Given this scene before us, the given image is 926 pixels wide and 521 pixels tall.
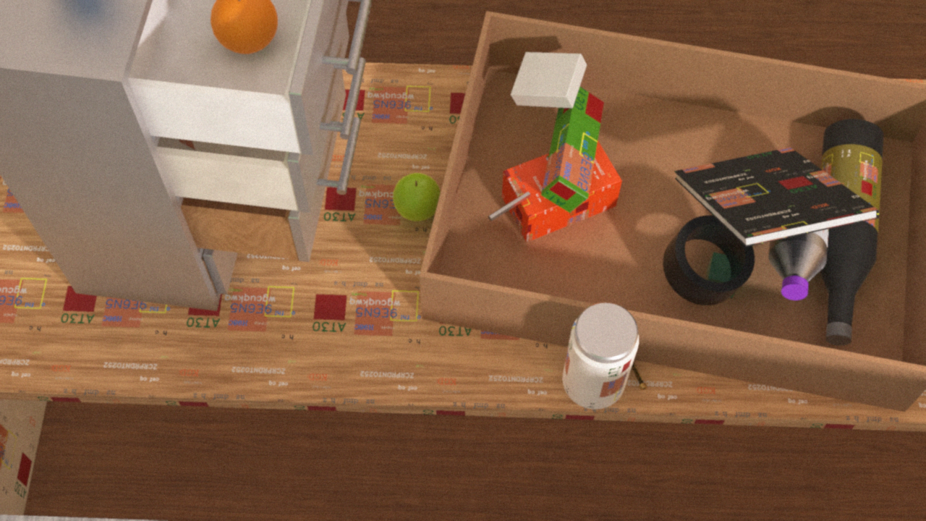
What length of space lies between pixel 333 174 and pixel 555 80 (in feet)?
1.06

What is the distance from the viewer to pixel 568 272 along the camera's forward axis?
5.123 ft

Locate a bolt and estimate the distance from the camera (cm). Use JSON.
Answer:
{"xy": [639, 378], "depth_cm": 149.0}

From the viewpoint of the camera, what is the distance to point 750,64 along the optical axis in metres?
1.58

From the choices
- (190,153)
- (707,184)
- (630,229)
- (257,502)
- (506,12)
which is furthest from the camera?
(506,12)

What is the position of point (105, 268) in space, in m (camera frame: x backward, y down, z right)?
(-1.471, 0.010, -0.432)

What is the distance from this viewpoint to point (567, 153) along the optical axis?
1.50 metres

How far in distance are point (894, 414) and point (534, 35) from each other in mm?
662

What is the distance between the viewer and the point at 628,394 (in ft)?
4.88

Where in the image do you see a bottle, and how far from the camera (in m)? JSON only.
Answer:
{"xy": [856, 242], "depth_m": 1.497}

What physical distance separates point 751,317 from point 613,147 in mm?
298

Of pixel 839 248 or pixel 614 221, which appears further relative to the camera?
pixel 614 221

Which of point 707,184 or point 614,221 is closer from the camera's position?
point 707,184

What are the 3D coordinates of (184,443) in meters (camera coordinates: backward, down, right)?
(-2.417, 0.362, -0.551)

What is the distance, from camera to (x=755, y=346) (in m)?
1.41

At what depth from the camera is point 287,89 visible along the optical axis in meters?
1.14

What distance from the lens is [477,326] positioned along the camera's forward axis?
151.9cm

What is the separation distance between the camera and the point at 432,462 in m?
2.40

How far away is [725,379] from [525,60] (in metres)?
0.48
